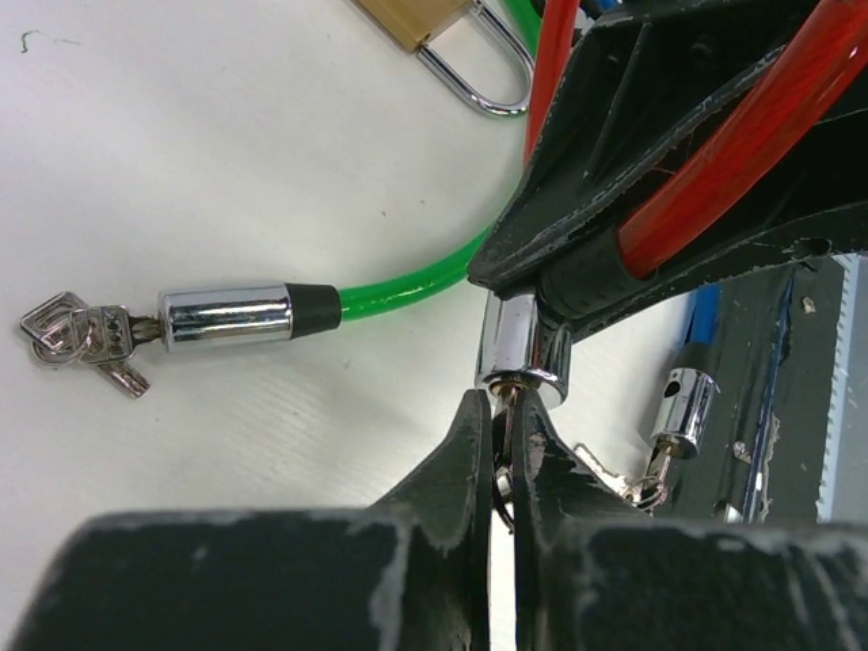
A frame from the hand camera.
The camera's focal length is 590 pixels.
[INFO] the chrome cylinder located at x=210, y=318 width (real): 2 centimetres.
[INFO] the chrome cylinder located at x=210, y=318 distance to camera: 19 centimetres.
